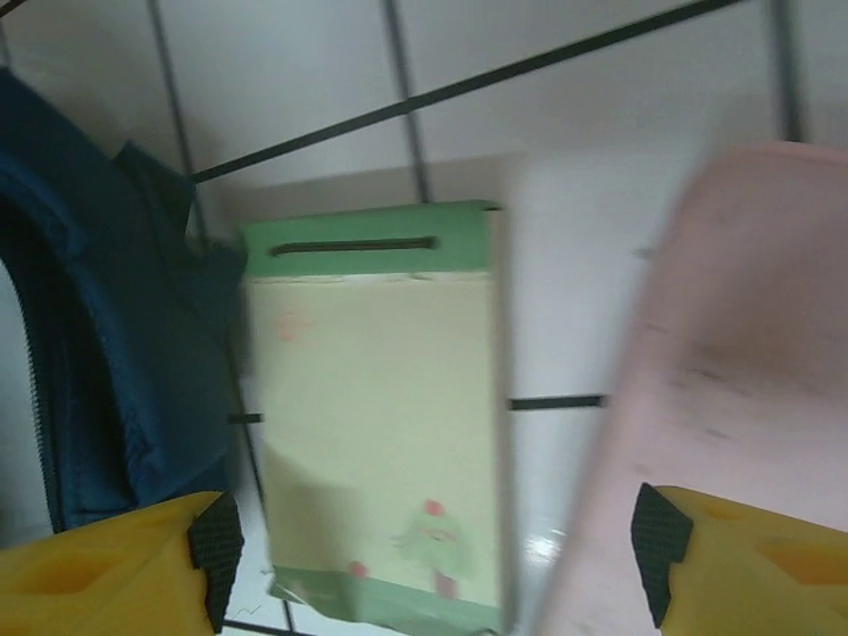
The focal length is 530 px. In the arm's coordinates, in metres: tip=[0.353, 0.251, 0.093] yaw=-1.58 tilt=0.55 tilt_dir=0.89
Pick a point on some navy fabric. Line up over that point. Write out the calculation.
Navy fabric: pixel (110, 217)
Going straight down, the gripper lands at: (542, 400)
Gap right in the image ≈ -0.107 m
Gap up in the image ≈ 0.058 m
Image right, in the arm's axes = (cos(yaw), sin(yaw)) = (cos(-1.58), sin(-1.58)) = (-0.009, -1.000)
Image up, in the arm's axes = (-sin(yaw), cos(yaw)) = (1.000, -0.009)
Move = gap right × image right + gap up × image up = -0.107 × (-0.009, -1.000) + 0.058 × (1.000, -0.009) = (0.059, 0.106) m
Target = tip + move = (0.353, 0.251) + (0.059, 0.106) = (0.412, 0.357) m
Length of the move = √(0.059² + 0.106²) = 0.121 m
Lined up before moving (within 0.02 m)? 0.121 ≥ 0.02, so no
